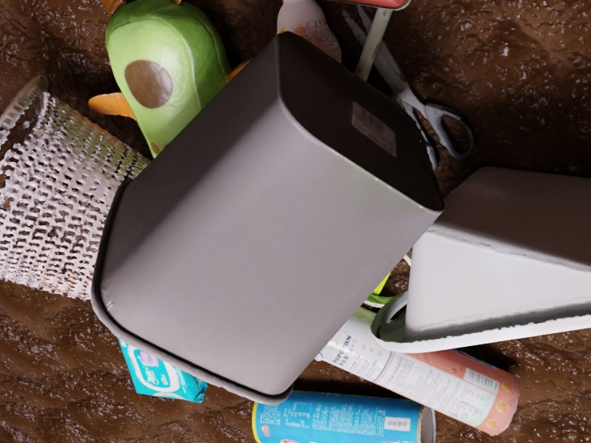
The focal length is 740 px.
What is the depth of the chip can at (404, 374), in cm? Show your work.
Edges: (336, 333), (516, 410)
Real size across the line of sight ≈ 20.6 cm
Size in the image = √((516 − 336)² + (410 − 333)²) = 196 px
Depth = focal length × real size ÷ size in the image = 740 × 20.6 ÷ 196 = 77.8 cm
